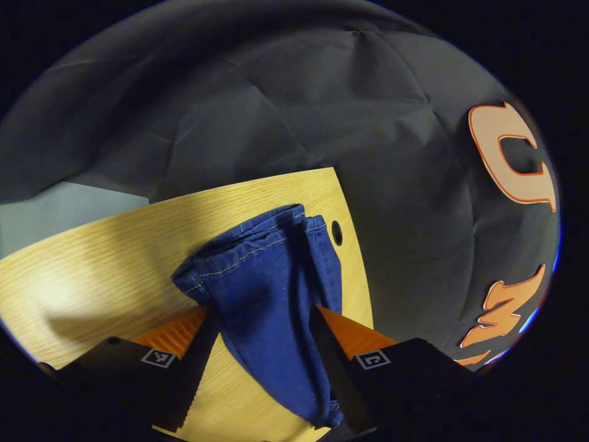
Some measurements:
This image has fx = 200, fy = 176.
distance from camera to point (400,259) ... 20 in.
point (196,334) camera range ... 3 in.
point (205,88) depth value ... 12 in.
